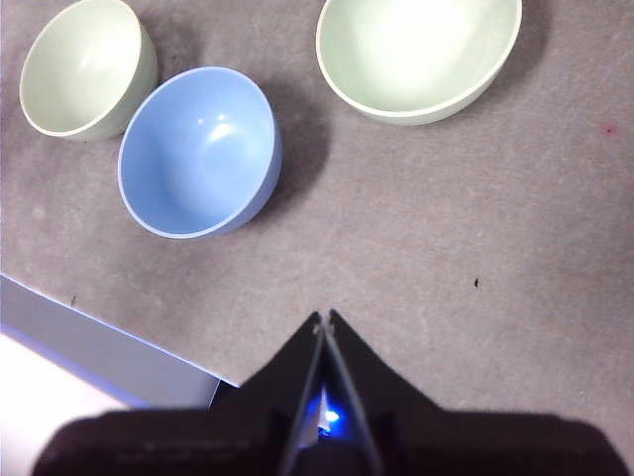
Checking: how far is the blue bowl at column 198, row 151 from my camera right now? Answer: The distance from the camera to the blue bowl at column 198, row 151 is 15.6 inches.
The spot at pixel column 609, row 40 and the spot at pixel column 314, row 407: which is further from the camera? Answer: Of the pair the spot at pixel column 609, row 40 and the spot at pixel column 314, row 407, the one farther out is the spot at pixel column 609, row 40.
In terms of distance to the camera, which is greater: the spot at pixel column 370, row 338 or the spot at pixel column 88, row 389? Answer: Comparing how far the spot at pixel column 370, row 338 and the spot at pixel column 88, row 389 are from the camera, the farther is the spot at pixel column 88, row 389.
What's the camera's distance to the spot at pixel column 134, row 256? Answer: Relative to the camera, the spot at pixel column 134, row 256 sits at a depth of 15.9 inches.
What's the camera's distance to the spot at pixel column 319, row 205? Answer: Measured from the camera, the spot at pixel column 319, row 205 is 14.0 inches away.
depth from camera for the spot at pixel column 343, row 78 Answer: The depth of the spot at pixel column 343, row 78 is 13.2 inches.
